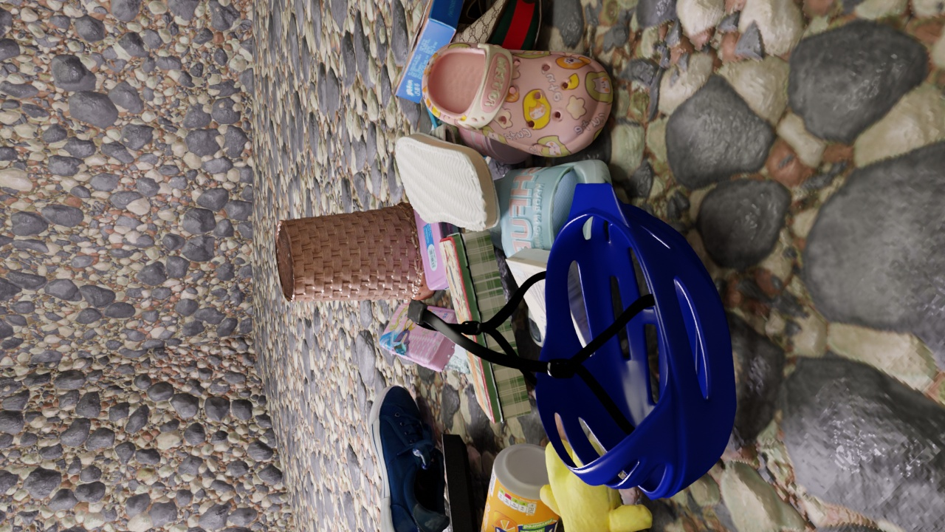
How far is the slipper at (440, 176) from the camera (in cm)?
73.2
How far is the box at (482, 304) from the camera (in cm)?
74.7
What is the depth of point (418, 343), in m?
0.949
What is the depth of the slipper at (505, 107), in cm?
60.8
